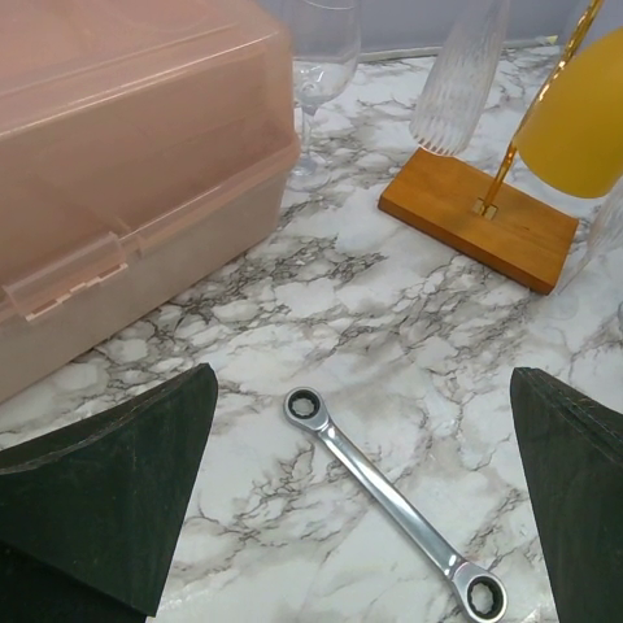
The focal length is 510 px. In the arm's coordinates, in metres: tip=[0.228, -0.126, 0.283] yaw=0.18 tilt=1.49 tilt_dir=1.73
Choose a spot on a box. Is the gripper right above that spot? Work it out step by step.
Box: pixel (134, 142)
Where the gripper would land: (291, 552)
Offset right in the picture: about -0.130 m
Offset up in the picture: about 0.190 m
Picture right, in the arm's axes = (cos(yaw), sin(yaw)) = (cos(0.18), sin(0.18)) = (0.984, 0.179)
Picture up, in the arm's axes = (-sin(yaw), cos(yaw)) = (-0.179, 0.984)
Move = offset right * picture right + offset up * picture up = -0.130 * (0.984, 0.179) + 0.190 * (-0.179, 0.984) = (-0.162, 0.164) m
New position = tip + move = (0.228, -0.126) + (-0.162, 0.164) = (0.066, 0.038) m
Length of the move = sqrt((-0.162)^2 + 0.164^2) = 0.231 m
Lined up (within 0.02 m)? 0.231 >= 0.02, so no
